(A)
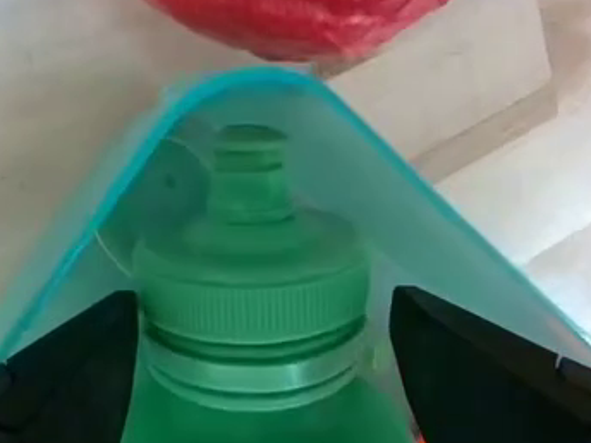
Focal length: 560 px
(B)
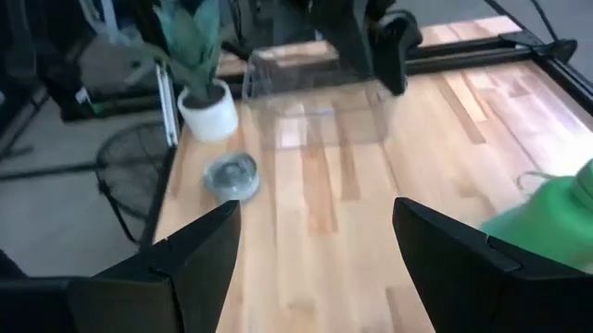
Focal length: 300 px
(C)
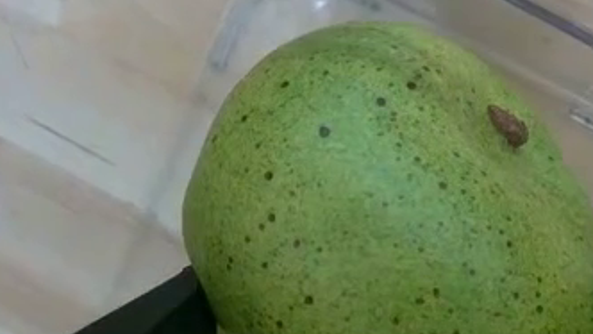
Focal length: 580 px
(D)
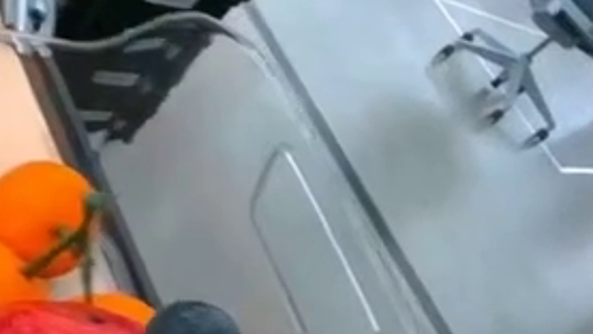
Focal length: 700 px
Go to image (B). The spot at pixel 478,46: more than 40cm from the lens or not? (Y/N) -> Y
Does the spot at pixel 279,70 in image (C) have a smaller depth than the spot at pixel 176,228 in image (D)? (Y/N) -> Y
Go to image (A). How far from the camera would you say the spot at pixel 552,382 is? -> 7.2cm
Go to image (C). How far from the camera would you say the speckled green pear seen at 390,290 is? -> 7.6cm
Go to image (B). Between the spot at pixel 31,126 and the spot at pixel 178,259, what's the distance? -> 258.2cm
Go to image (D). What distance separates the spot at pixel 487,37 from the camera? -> 372.7cm
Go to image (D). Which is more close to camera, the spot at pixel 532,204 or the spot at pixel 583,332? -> The spot at pixel 583,332
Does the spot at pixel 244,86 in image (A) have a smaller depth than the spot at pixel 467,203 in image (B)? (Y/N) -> Y
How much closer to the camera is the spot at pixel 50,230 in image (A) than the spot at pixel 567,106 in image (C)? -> 2.5cm
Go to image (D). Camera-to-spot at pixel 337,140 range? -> 239.0cm
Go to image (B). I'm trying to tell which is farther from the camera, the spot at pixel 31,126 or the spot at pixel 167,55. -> The spot at pixel 31,126
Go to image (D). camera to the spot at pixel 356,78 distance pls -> 278.7cm
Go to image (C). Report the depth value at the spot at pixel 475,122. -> 8.5cm
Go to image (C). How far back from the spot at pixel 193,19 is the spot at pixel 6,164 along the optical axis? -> 3.4cm
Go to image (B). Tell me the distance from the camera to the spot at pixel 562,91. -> 53.7cm
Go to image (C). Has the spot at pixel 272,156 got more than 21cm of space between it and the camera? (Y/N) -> N
